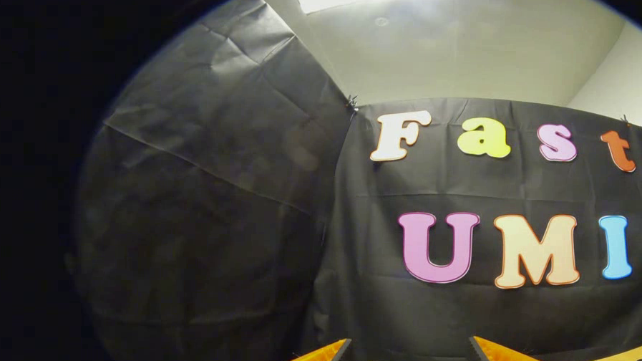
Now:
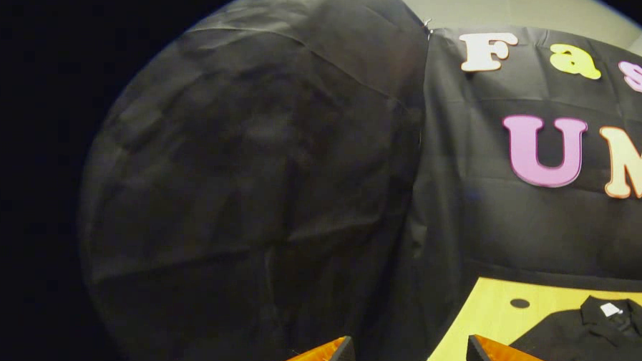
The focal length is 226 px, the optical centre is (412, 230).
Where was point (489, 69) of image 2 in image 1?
[395, 159]
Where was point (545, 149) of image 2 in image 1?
[436, 247]
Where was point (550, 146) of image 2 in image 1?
[440, 244]
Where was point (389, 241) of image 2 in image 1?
[282, 330]
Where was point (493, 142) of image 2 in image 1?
[389, 240]
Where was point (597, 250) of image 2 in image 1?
[497, 337]
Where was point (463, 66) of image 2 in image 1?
[372, 156]
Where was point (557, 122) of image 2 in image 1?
[449, 218]
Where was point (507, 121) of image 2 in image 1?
[402, 219]
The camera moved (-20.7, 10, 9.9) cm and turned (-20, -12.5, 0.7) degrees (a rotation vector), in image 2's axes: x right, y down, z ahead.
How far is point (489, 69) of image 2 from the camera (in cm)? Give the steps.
Match in image 1: (395, 159)
Lens distortion: too large to triangulate
Depth by eye ~ 67.1 cm
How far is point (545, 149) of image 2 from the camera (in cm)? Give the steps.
Match in image 1: (436, 247)
Lens distortion: too large to triangulate
Depth by eye ~ 64.8 cm
